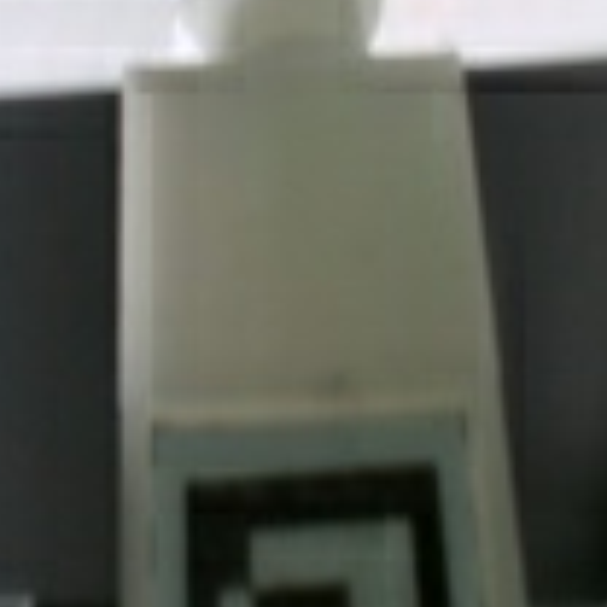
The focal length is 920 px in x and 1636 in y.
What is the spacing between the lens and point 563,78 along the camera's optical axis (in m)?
0.24

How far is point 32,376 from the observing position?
29.6cm

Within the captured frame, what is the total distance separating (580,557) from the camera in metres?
0.36

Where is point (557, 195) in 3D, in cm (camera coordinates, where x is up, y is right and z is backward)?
(1.7, 7.2, -26.6)

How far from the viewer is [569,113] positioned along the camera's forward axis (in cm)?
25.2

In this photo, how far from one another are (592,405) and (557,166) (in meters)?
0.07

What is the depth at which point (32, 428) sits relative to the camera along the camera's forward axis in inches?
12.22

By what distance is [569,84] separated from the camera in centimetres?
24.6

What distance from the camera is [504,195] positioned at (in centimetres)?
26.6

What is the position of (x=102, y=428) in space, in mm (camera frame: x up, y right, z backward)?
(-24, -68, -312)

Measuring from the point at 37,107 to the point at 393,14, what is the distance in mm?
102

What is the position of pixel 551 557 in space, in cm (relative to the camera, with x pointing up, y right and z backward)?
(-5.3, 9.3, -36.0)

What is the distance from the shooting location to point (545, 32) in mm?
194

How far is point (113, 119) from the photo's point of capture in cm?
24.4
